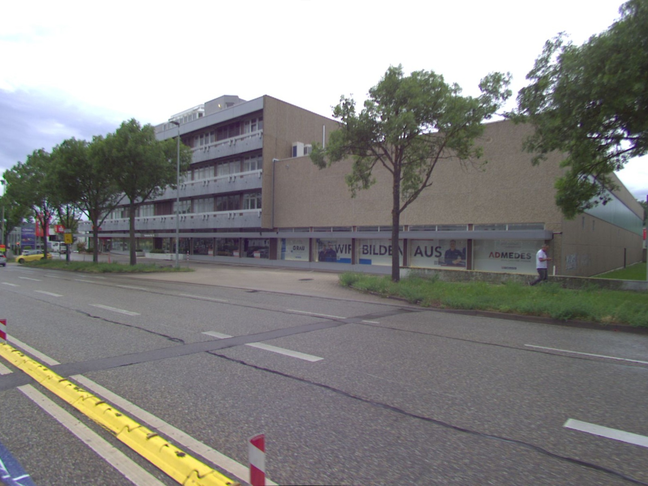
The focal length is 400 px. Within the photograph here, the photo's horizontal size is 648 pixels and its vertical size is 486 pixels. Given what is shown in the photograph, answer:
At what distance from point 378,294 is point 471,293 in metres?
3.03

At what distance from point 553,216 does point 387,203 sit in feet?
37.8

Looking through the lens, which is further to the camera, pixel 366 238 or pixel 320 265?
pixel 320 265

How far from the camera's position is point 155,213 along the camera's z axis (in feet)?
186

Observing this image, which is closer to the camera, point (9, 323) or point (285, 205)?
point (9, 323)

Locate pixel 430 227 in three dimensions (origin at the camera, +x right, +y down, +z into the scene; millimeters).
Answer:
(7754, -1099, 29843)

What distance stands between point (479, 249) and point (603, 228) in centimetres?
1806

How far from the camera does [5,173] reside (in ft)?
133

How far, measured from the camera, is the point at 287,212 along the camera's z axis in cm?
3935

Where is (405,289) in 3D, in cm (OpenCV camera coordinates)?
(271, 152, 1361)

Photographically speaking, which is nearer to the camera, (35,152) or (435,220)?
(435,220)

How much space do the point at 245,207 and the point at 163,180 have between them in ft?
51.2

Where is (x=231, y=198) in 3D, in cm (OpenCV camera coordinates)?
(-1136, -528, 4923)

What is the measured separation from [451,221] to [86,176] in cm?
2780

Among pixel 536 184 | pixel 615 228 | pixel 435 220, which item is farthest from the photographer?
pixel 615 228

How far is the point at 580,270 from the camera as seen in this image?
2923 centimetres

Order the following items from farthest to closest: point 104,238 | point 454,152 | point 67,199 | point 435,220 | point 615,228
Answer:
1. point 104,238
2. point 615,228
3. point 67,199
4. point 435,220
5. point 454,152

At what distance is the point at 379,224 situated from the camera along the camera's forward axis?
32.4 metres

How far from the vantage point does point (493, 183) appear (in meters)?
27.0

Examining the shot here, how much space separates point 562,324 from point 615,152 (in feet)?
23.8

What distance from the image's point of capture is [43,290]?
16.1 meters

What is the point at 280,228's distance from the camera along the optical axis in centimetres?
3991

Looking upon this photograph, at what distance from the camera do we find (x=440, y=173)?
2924cm
